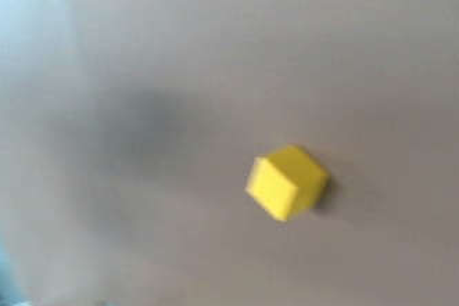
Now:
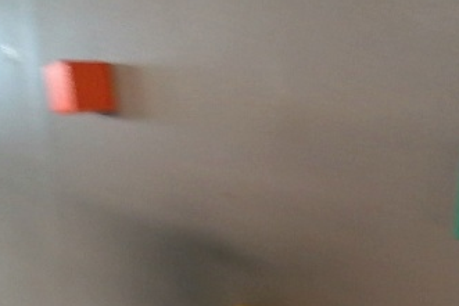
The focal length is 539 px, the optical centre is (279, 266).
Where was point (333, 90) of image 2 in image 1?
out of view
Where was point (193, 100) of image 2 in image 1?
out of view
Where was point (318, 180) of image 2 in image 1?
[351, 3]
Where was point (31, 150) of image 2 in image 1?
[57, 47]
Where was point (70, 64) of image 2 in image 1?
out of view
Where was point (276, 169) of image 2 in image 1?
[310, 3]
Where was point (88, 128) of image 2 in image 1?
[114, 9]
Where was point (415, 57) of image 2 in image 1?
out of view
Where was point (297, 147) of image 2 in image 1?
out of view
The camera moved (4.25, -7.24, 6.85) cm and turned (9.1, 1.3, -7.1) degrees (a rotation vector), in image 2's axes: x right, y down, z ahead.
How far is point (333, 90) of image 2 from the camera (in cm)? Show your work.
Match in image 1: out of view, so can't triangulate
Estimated depth ≈ 37.2 cm
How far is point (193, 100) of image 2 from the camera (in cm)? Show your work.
Match in image 1: out of view, so can't triangulate
Estimated depth ≈ 48.6 cm
